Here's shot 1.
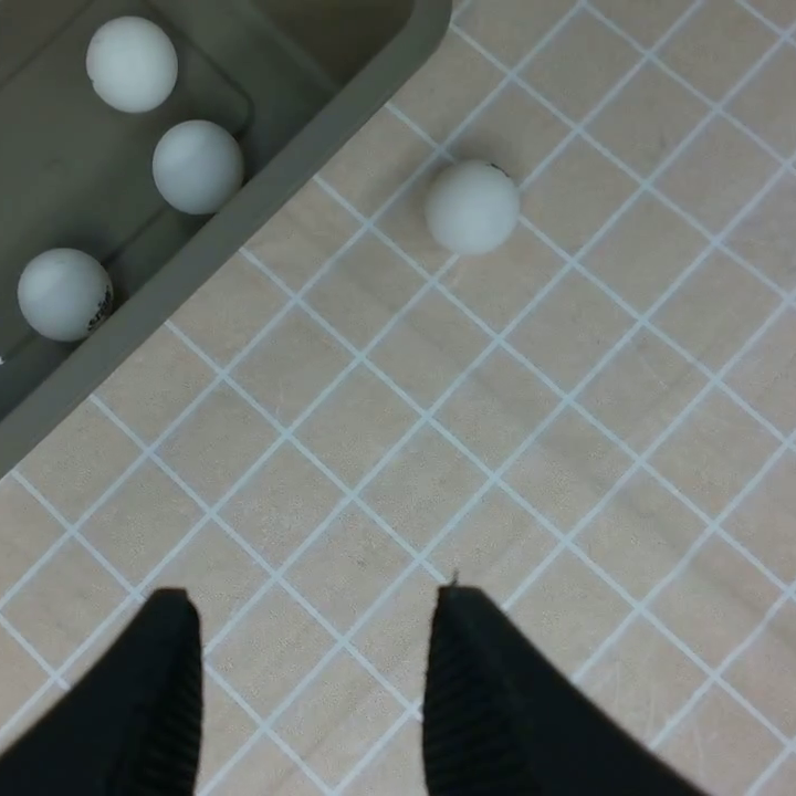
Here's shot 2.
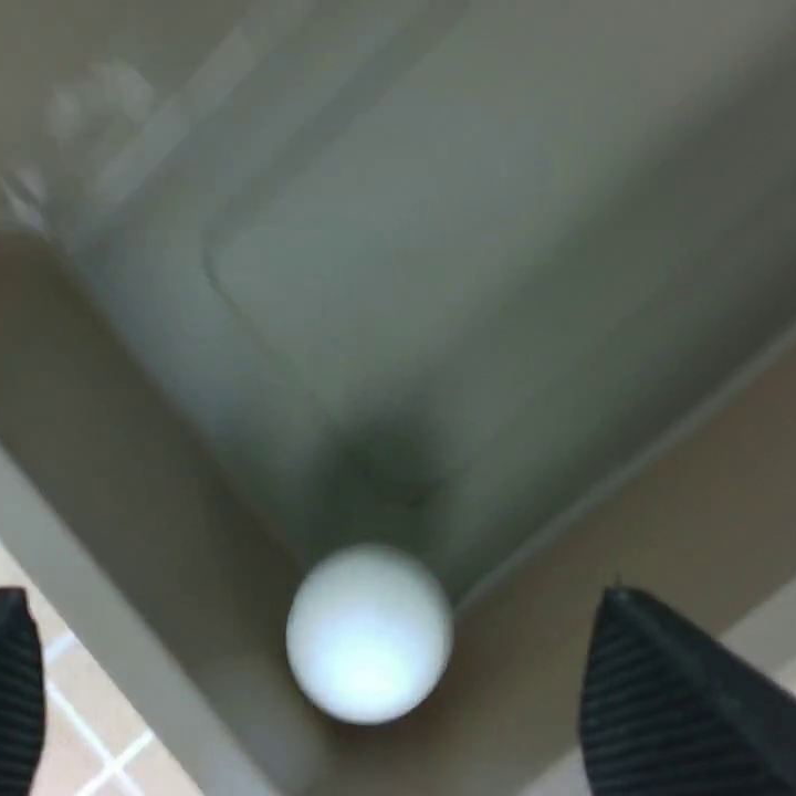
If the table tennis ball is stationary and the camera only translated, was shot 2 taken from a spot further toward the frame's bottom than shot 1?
no
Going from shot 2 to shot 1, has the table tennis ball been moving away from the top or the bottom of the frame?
the bottom
